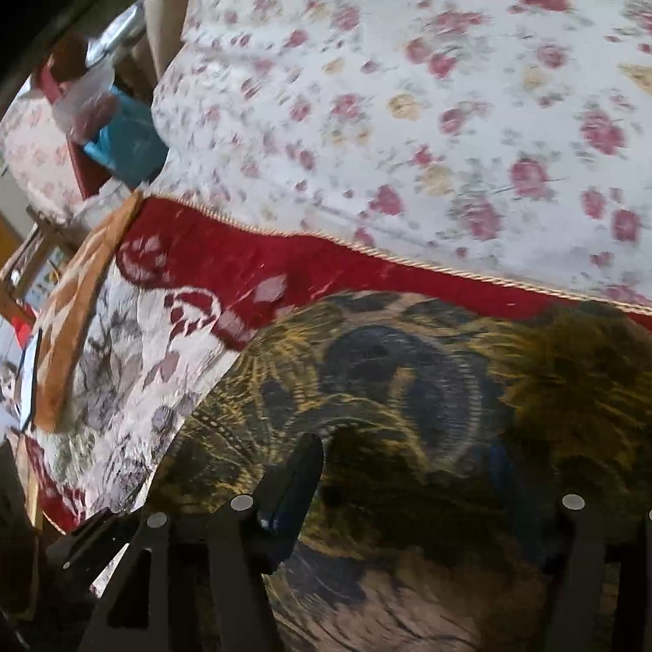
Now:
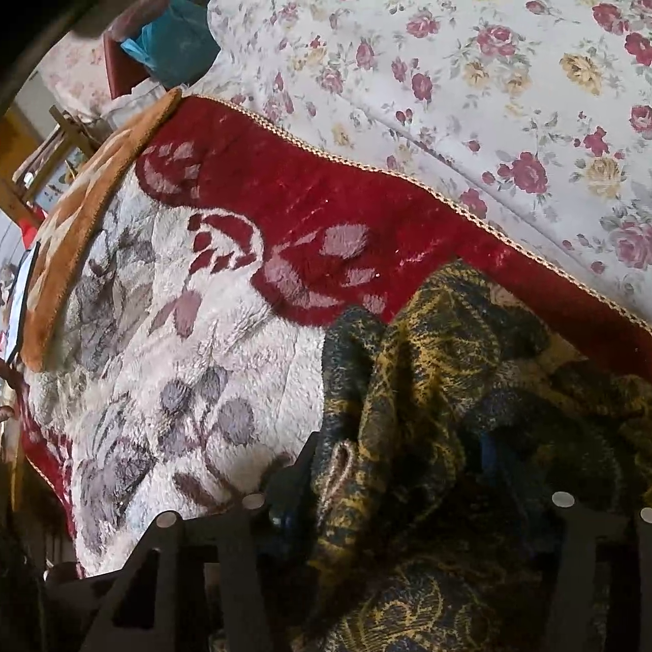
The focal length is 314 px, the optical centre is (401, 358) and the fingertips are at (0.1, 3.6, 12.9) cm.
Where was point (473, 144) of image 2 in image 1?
[349, 193]
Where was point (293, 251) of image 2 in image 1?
[237, 305]
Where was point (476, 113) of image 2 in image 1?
[344, 168]
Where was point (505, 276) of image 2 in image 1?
[389, 284]
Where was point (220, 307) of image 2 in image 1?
[190, 353]
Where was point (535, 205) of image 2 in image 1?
[401, 223]
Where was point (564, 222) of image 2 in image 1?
[424, 227]
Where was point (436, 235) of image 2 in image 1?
[336, 269]
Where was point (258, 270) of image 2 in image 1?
[215, 322]
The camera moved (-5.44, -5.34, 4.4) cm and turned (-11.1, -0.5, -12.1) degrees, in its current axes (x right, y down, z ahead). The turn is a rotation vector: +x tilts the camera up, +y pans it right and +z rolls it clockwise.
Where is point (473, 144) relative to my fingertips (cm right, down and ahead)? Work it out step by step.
Same point in image 1: (349, 193)
Lens distortion: too large to triangulate
Depth by eye ≈ 16.3 cm
Right of the camera ≈ 4.6 cm
Down from the camera ≈ -13.7 cm
From the fingertips = (right, down, depth) - fingertips = (4.6, -13.7, 16.3) - (0.1, 3.6, 12.9) = (4.5, -17.3, 3.4) cm
Is that point where the fingertips would close? no
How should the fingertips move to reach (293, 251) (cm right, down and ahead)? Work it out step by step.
Same point in image 1: (237, 305)
Lens distortion: too large to triangulate
Depth by eye ≈ 18.7 cm
Right of the camera ≈ -7.0 cm
Down from the camera ≈ -6.9 cm
From the fingertips = (right, down, depth) - fingertips = (-7.0, -6.9, 18.7) - (0.1, 3.6, 12.9) = (-7.1, -10.5, 5.8) cm
Is that point where the fingertips would close? no
